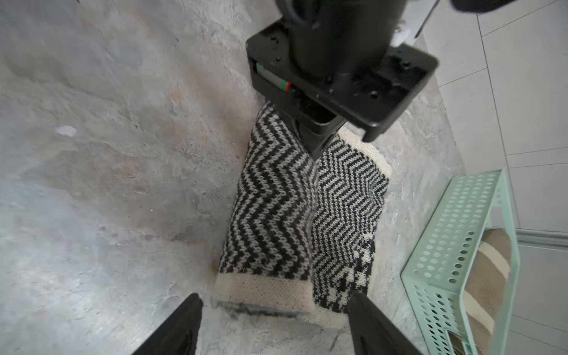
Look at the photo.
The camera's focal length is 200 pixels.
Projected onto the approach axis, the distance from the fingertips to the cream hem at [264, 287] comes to 1.9 cm.
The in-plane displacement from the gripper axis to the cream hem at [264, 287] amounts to 1.0 cm left and 2.1 cm down.
